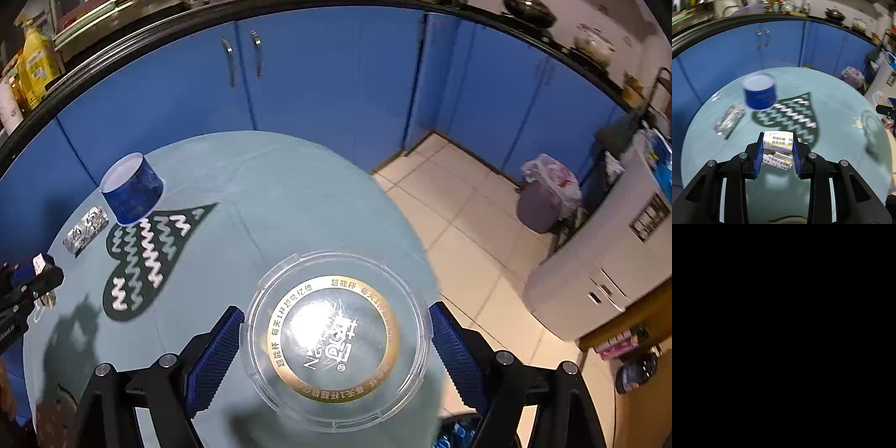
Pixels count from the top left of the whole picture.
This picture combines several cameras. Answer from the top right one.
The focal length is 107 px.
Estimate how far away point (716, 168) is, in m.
0.059
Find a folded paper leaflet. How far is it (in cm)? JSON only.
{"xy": [778, 142], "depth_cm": 9.8}
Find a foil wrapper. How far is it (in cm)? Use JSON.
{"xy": [730, 119], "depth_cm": 18.4}
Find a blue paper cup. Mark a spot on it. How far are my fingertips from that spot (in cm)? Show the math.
Where the fingertips would meet: pixel (777, 138), depth ≈ 13.1 cm
Blue paper cup: pixel (760, 92), depth ≈ 20.2 cm
Ahead = object depth − fingertip depth = 20.2 − 13.1 = 7.1 cm
Right of the fingertips ≈ -3.4 cm
Down from the fingertips ≈ -7.0 cm
Distance = √(ahead² + right² + down²) = √(7.1² + (-3.4)² + (-7.0)²) = 10.5 cm
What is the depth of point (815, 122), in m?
0.216
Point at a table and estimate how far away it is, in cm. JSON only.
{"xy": [838, 103], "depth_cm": 25.2}
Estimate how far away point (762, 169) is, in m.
0.156
